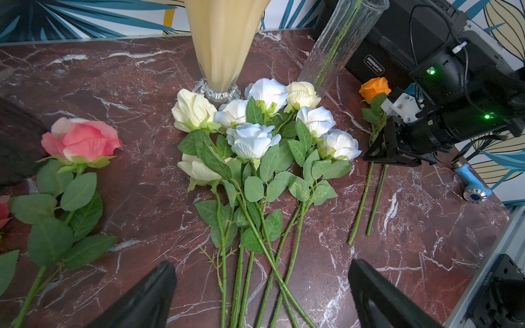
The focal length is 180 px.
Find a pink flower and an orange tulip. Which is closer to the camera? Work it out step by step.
Pink flower: at (79, 137), depth ≈ 23.6 cm
Orange tulip: at (376, 85), depth ≈ 47.7 cm
Depths: 23.6 < 47.7
Closer: pink flower
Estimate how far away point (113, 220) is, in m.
0.25
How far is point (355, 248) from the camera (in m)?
0.33
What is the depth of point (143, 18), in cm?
38.8
